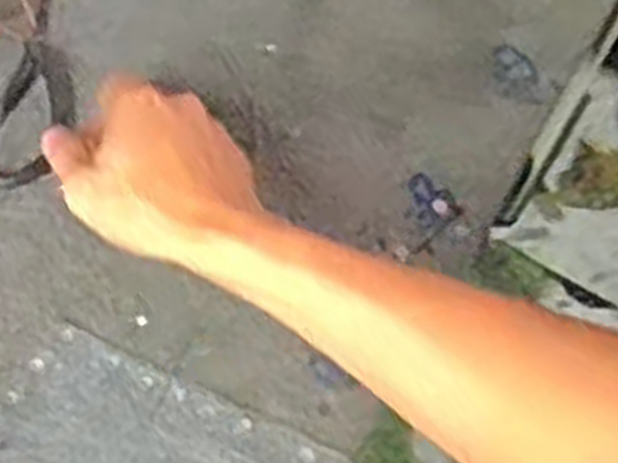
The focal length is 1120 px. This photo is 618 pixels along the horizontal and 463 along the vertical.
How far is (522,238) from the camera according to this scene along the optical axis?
1.86 metres

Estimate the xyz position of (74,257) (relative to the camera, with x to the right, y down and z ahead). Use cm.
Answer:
(-12.8, 1.5, 60.9)

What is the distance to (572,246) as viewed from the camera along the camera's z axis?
1.86 meters

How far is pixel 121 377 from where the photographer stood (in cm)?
58.7

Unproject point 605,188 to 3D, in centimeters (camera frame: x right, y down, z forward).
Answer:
(44.8, -7.2, 188.6)

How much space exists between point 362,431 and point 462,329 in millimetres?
158

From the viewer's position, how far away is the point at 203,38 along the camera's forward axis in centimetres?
67.6

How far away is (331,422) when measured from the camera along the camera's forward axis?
1.954 ft

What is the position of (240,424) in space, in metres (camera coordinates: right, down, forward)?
(-0.036, 0.097, 0.585)

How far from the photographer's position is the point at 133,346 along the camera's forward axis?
1.948ft

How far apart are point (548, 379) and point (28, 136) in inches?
12.95

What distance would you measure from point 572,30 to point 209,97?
228 mm

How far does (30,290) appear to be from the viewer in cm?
59.9

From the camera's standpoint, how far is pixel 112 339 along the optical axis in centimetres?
59.4

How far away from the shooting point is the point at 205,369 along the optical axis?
59.3cm

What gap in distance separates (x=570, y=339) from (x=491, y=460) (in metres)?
0.05
